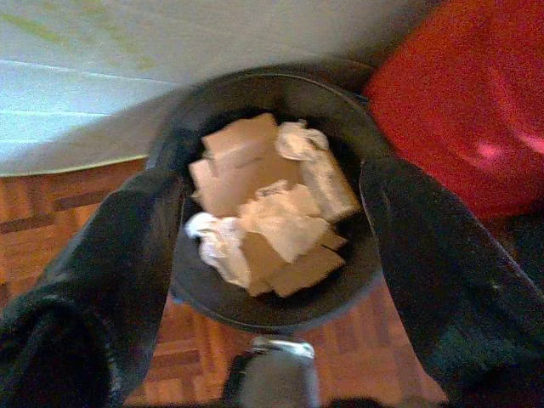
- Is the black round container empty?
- No, it has pieces of cardboard and crumpled paper or tissue in it.
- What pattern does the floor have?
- The floor has a parquet pattern made of small reddish-brown wooden strips.
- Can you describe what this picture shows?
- A blurry view from above shows a round black container holding cardboard pieces and crumpled pale paper or tissue on a wooden floor, with a pale surface and a shiny red object behind it and dark gripper fingers on both sides.
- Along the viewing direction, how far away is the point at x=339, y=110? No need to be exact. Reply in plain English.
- The photo places the point at x=339, y=110 at a depth of 0.40m.
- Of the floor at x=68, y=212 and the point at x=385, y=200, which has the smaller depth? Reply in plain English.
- Checking the floor at x=68, y=212 against the point at x=385, y=200, the one with less depth is the point at x=385, y=200.
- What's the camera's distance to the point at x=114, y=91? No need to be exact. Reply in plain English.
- The distance from the camera to the point at x=114, y=91 is 0.35m.
